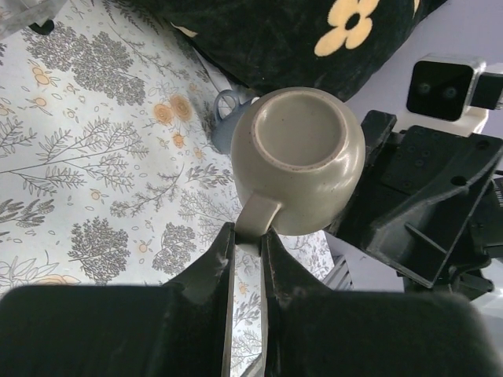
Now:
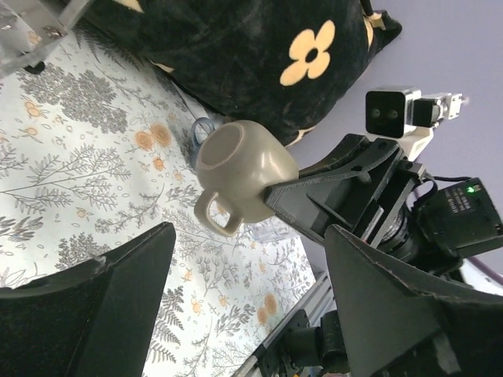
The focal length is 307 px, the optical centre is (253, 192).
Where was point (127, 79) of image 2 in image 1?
[145, 44]
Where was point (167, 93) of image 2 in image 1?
[187, 60]
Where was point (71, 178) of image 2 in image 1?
[84, 156]
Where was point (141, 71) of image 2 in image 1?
[160, 34]
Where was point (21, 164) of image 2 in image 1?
[29, 139]
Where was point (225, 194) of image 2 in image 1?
moved
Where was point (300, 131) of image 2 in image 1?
hidden
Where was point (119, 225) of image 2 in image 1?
[136, 208]
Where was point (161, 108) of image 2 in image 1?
[182, 78]
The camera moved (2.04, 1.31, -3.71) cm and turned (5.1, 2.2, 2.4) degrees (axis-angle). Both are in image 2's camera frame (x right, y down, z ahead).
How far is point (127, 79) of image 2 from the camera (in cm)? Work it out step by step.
Match in image 1: (145, 44)
Lens distortion: small
With the camera's turn undone = (145, 44) rotated by (-5.1, -2.2, -2.4) degrees = (130, 79)
Parallax in x = 130 - 127 = 3 px, too small to triangulate
Depth ~ 45.4 cm
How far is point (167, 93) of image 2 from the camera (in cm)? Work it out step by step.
Match in image 1: (187, 60)
Lens distortion: small
With the camera's turn undone = (187, 60) rotated by (-5.1, -2.2, -2.4) degrees = (172, 93)
Parallax in x = 172 - 167 = 5 px, too small to triangulate
Depth ~ 52.1 cm
